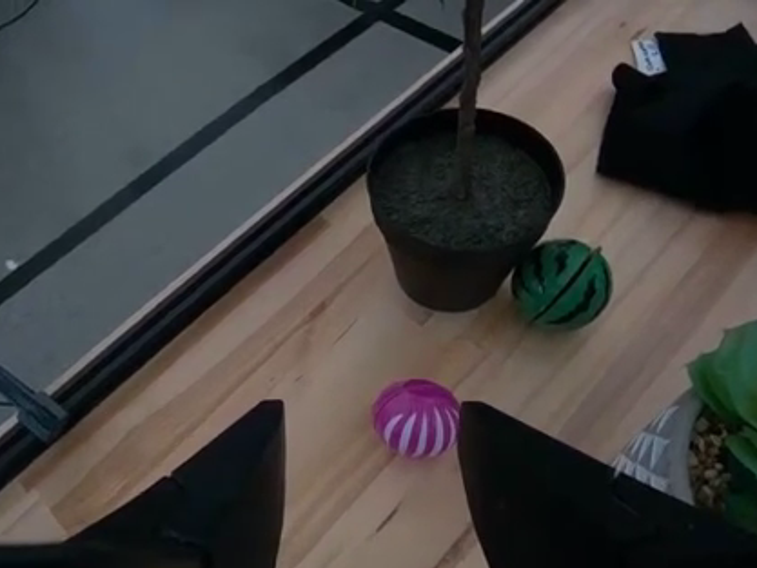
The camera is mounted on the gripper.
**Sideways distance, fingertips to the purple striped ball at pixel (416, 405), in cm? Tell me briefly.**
4.5 cm to the right, approximately.

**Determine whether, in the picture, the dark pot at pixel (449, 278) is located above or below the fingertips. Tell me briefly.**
In the picture, the dark pot at pixel (449, 278) is above the fingertips.

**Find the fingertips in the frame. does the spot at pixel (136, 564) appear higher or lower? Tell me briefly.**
The spot at pixel (136, 564) is lower in the frame.

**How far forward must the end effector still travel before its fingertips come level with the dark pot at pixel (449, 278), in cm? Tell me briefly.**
Still 26.8 cm.

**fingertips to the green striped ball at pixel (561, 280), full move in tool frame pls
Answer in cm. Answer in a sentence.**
Move 14.0 cm to the right, 4.0 cm down and 26.3 cm forward.

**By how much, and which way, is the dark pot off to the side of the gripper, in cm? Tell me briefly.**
Should be 7.0 cm to the right.

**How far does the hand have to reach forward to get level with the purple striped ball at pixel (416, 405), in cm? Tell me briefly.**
Around 21.5 cm to go.

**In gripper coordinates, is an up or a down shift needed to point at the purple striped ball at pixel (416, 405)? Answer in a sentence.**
It's down.

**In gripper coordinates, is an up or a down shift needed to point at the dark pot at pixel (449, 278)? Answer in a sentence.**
To aim directly at the dark pot at pixel (449, 278), the end effector must shift, in its own frame, down.

